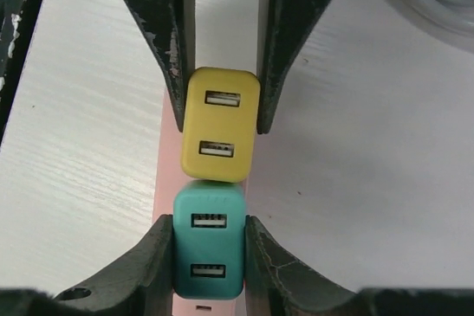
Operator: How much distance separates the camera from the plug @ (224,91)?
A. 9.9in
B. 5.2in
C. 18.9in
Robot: B
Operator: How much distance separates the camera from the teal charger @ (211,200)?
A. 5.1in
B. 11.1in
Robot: A
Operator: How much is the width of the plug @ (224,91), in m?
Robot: 0.025m.
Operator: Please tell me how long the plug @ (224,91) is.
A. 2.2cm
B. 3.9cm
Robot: B
